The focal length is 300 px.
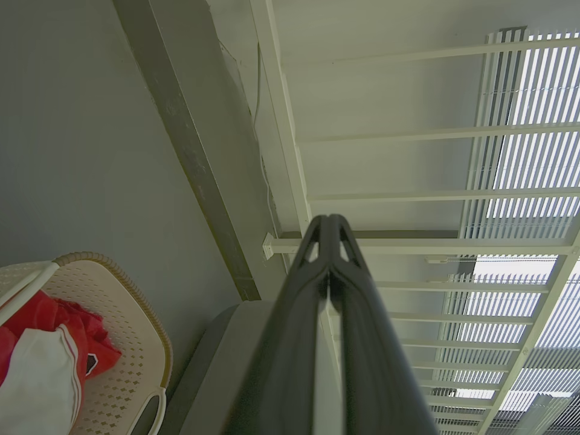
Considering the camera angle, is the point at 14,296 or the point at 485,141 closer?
the point at 14,296

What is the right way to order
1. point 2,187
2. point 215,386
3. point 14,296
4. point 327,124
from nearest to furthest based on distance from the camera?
1. point 14,296
2. point 2,187
3. point 215,386
4. point 327,124

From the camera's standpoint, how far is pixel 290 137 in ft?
2.559

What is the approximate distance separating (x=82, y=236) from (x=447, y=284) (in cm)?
106.7

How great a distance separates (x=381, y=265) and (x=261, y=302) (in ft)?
2.015

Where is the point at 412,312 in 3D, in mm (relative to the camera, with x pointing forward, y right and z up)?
(1194, 511, -398)

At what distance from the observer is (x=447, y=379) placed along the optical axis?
133.9 cm

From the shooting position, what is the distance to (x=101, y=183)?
21.57 inches

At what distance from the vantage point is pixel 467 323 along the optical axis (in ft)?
3.721

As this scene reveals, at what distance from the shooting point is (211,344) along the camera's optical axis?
28.40 inches

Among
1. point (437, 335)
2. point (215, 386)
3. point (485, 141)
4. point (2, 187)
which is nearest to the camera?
point (2, 187)

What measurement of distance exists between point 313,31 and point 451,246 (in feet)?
2.557

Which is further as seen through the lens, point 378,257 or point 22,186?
point 378,257

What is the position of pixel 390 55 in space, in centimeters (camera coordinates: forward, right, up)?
(62.0, 22.2, 36.0)

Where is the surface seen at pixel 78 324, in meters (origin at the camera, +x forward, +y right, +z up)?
(0.432, -0.296, -0.150)

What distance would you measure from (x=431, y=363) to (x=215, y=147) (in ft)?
4.289

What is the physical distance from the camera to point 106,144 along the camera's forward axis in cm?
55.8

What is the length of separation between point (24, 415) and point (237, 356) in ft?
1.230

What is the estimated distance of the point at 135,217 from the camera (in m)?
0.618

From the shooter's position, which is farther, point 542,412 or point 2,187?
point 542,412

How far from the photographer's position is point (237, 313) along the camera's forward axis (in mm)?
771

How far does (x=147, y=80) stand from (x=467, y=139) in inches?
36.38

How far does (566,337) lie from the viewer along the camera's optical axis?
1185 mm
